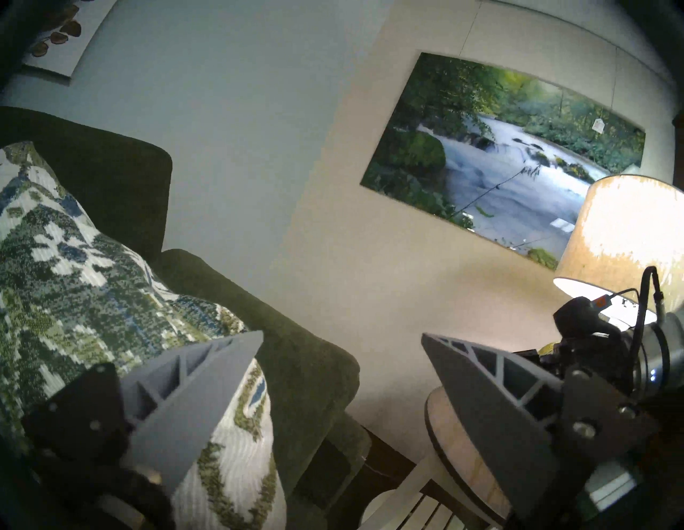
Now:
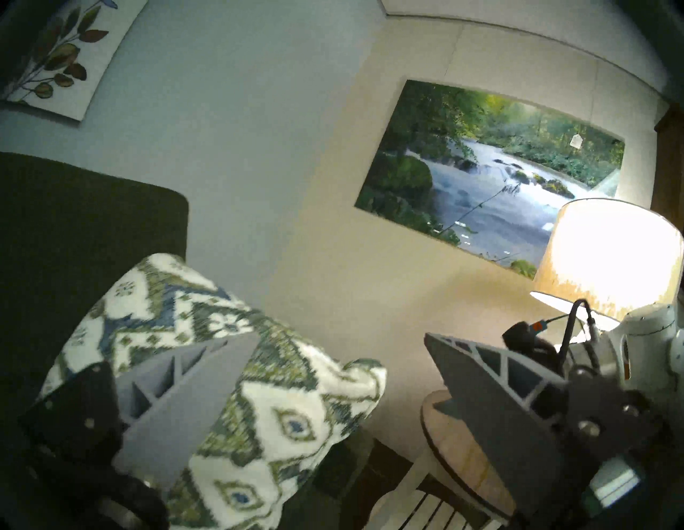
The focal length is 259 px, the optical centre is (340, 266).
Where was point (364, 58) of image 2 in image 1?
[377, 30]
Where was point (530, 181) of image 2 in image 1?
[551, 163]
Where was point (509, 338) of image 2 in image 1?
[564, 318]
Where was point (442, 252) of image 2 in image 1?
[454, 236]
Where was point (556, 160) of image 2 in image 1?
[578, 143]
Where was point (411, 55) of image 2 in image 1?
[427, 29]
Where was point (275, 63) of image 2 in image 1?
[282, 24]
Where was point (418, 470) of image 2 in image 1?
[423, 471]
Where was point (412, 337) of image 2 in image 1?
[418, 329]
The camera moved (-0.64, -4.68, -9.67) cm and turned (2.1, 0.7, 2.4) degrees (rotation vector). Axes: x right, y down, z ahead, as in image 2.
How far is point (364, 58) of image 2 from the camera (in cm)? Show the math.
In image 1: (377, 30)
Lens distortion: too large to triangulate
Depth ≈ 146.4 cm
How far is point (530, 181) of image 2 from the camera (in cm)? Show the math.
In image 1: (551, 163)
Lens distortion: too large to triangulate
Depth ≈ 111.8 cm
